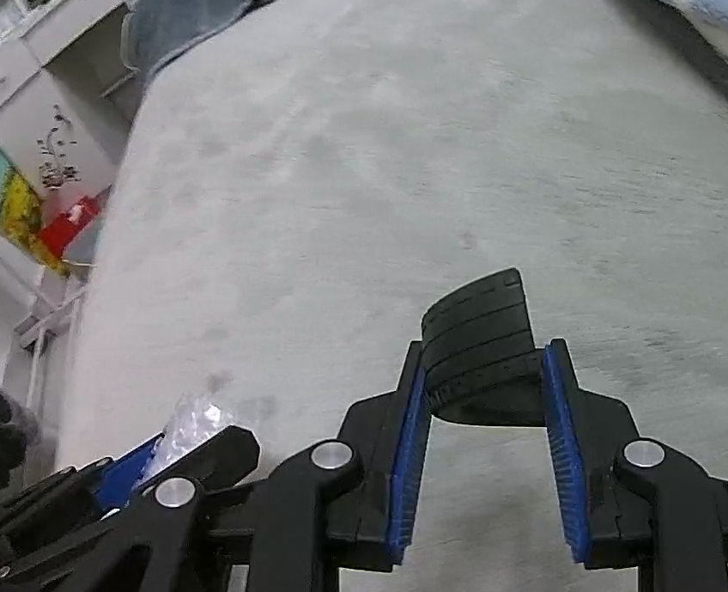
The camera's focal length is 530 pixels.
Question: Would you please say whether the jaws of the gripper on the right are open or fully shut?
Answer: Open, not fully shut

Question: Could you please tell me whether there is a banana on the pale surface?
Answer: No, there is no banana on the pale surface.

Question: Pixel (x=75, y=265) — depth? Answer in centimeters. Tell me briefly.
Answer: Its depth is about 123.1 cm.

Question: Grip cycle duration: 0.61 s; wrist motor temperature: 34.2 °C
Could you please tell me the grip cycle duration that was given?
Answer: The grip cycle duration given was 0.61 s.

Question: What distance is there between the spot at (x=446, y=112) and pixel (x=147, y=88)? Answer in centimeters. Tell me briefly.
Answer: roughly 67.4 cm

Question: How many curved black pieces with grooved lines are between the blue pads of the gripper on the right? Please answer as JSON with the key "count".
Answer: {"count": 1}

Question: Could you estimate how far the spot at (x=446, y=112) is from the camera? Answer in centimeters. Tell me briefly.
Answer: Around 31.7 cm.

